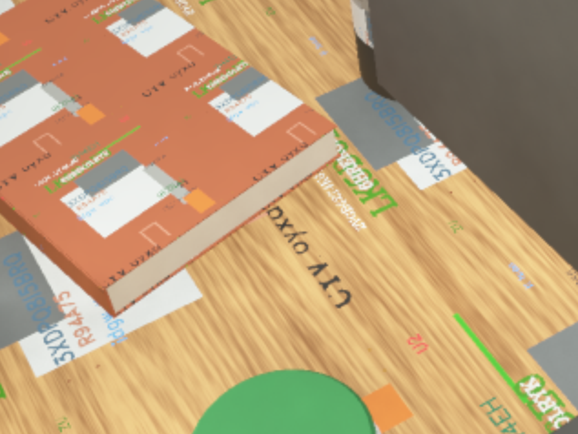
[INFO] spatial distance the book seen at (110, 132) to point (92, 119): 1.8 cm.
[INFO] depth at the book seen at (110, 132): 82.4 cm.
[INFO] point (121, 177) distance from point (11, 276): 8.3 cm.
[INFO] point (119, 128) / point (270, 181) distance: 10.3 cm.
